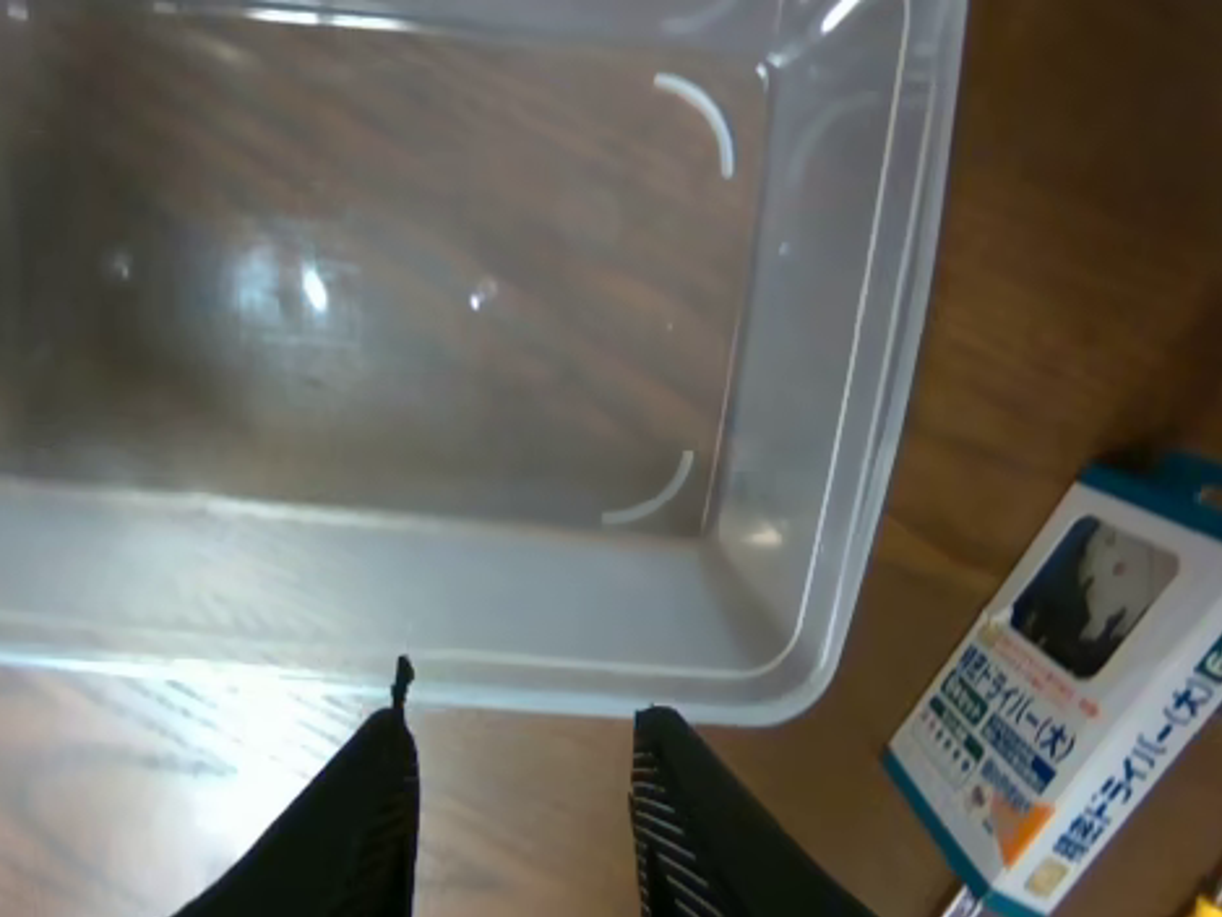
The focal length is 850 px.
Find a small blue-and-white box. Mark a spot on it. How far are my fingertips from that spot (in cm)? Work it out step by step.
Where the fingertips would meet: pixel (519, 776), depth ≈ 9.5 cm
Small blue-and-white box: pixel (1113, 676), depth ≈ 23.7 cm
Ahead = object depth − fingertip depth = 23.7 − 9.5 = 14.2 cm
Right of the fingertips ≈ 16.8 cm
Down from the fingertips ≈ 2.5 cm
Straight-line distance = √(ahead² + right² + down²) = √(14.2² + 16.8² + 2.5²) = 22.1 cm
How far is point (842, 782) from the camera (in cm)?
32.1
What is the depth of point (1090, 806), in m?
0.234
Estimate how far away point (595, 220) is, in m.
0.274
